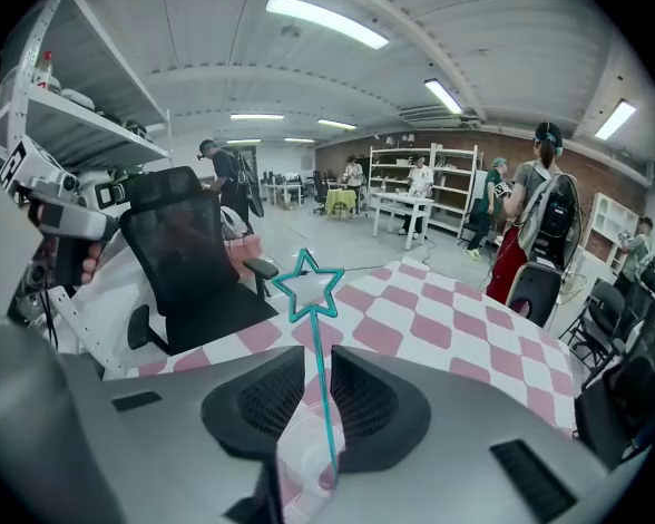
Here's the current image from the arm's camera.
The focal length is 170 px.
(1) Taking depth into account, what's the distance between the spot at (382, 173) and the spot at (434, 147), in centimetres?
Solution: ~176.0 cm.
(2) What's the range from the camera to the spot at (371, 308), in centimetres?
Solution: ~35.8 cm.
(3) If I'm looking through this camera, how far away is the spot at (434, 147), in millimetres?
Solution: ~3081 mm.
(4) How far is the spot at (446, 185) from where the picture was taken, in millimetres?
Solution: ~3461 mm.
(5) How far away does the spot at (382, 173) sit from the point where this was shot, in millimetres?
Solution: ~4643 mm.
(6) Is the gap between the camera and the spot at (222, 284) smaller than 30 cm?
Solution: No.
